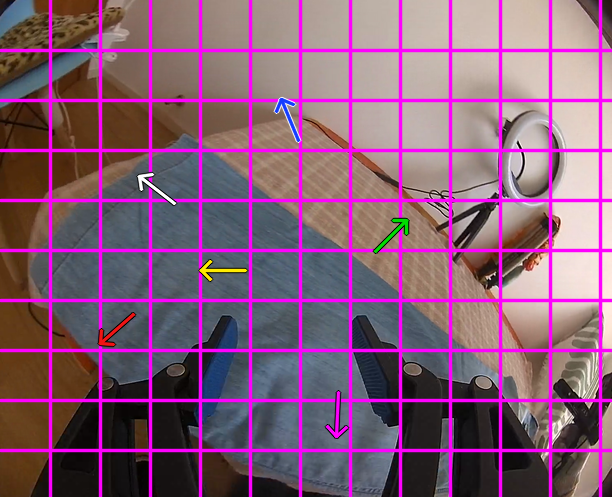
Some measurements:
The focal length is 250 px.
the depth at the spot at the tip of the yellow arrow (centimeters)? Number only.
18.0
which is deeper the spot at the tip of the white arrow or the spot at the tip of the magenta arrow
spot at the tip of the white arrow
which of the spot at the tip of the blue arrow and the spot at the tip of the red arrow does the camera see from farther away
spot at the tip of the blue arrow
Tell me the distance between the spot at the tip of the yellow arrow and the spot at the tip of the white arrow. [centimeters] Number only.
11.8
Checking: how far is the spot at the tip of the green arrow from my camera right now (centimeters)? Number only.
48.3
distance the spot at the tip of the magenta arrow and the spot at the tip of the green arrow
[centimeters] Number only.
42.5
